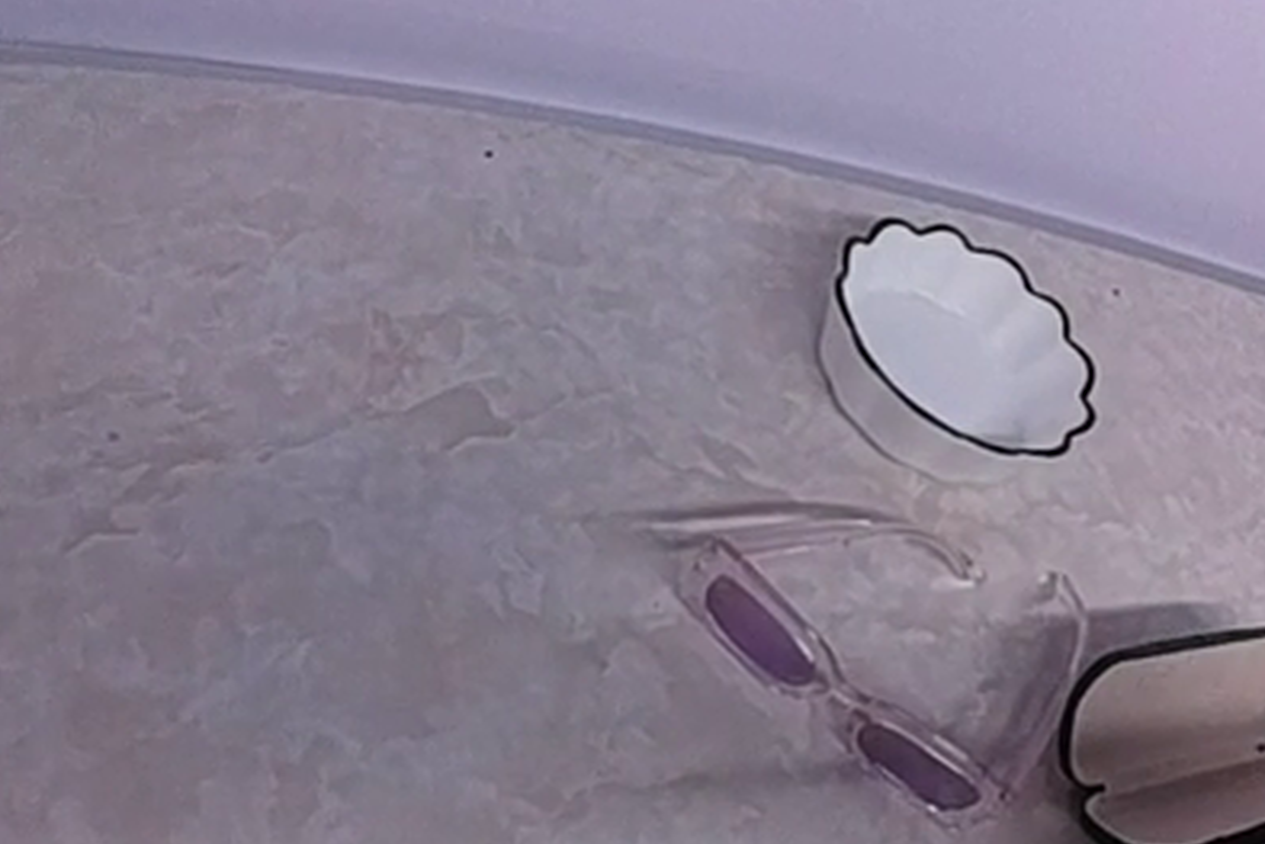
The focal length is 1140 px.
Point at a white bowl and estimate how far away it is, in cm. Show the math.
Position in the image: (955, 364)
Edges: (845, 260), (1056, 458)
Span in the image = √((1056 − 845)² + (458 − 260)²) = 289 px
True span ≈ 13.6 cm
Depth = focal length × true span ÷ span in the image = 1140 × 13.6 ÷ 289 = 53.6 cm
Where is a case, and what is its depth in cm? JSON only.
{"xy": [1183, 765], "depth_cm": 48.8}
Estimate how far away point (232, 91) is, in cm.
46.4
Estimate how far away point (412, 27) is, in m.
0.507
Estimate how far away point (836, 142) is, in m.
0.634
